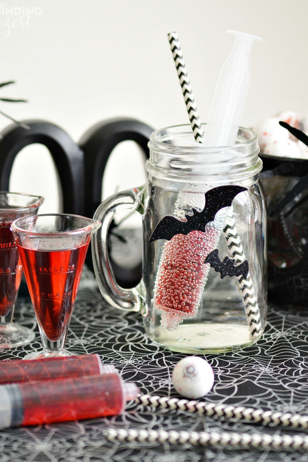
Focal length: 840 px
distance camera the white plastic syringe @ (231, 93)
Approximately 0.531 m.
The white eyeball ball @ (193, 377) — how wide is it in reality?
Approximately 0.024 m.
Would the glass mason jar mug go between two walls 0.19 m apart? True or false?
True.
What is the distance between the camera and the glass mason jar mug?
Approximately 0.514 m.
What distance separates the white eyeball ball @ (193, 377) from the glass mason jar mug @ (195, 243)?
Approximately 0.084 m.
